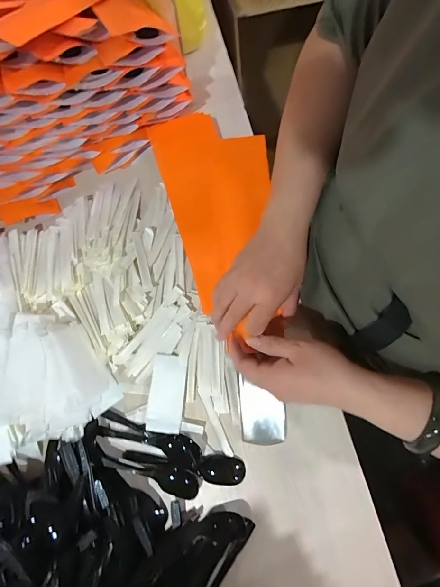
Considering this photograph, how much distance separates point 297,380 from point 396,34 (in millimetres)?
275

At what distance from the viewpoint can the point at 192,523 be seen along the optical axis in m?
0.377

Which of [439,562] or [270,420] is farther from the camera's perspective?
[439,562]

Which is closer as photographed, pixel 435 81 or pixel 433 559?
pixel 435 81

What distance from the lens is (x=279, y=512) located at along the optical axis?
14.62 inches

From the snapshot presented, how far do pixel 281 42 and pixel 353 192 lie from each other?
34.78 inches

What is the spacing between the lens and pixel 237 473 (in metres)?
0.386

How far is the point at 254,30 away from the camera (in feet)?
2.584

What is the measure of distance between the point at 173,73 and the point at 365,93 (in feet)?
0.849

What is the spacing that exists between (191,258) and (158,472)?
0.924ft

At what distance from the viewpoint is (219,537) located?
367 mm

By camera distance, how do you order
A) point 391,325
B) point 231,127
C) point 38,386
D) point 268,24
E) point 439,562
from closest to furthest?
point 391,325, point 38,386, point 231,127, point 439,562, point 268,24

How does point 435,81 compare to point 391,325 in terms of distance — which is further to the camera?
point 391,325

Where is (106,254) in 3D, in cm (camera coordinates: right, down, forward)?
(-15.7, -5.4, 42.9)

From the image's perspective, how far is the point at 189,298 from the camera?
16.73 inches

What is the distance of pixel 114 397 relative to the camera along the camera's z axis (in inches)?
16.41

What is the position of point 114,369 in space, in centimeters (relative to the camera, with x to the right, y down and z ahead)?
(-14.4, 10.4, 42.5)

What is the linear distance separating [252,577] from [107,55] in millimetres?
655

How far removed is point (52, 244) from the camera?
1.373 feet

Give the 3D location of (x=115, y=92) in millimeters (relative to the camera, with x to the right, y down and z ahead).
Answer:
(-132, -256, 394)

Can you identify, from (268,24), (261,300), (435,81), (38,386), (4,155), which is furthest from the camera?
(268,24)

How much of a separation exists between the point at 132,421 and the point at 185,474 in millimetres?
94

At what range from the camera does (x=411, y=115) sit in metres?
0.202
